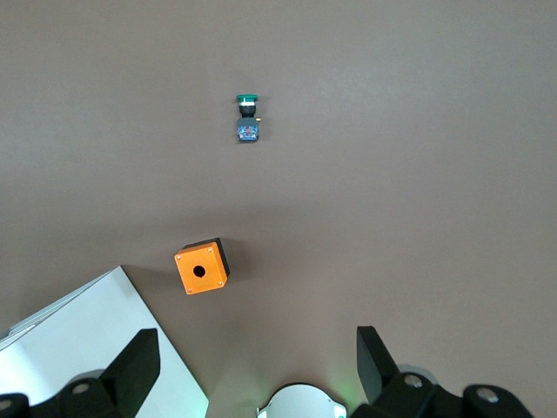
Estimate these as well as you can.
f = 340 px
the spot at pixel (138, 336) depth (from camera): 5.5 in
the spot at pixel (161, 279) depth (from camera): 26.6 in
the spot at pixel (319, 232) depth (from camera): 25.3 in
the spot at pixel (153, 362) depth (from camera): 5.7 in
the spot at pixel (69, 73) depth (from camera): 23.7 in
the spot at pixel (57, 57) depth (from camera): 23.5 in
